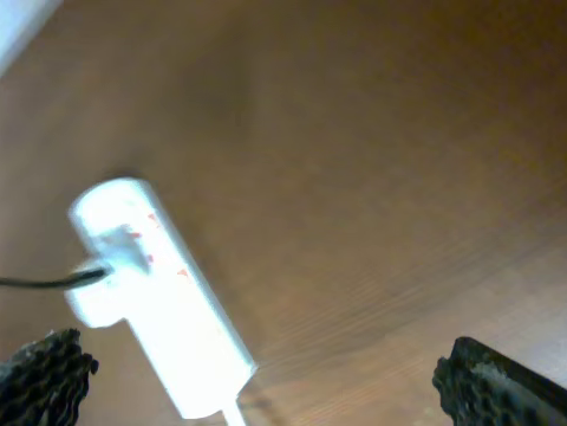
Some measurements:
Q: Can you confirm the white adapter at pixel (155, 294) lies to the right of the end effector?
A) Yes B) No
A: B
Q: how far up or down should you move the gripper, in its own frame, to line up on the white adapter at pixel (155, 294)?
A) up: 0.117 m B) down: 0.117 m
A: B
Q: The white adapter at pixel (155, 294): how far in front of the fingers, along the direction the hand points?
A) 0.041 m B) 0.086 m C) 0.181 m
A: C
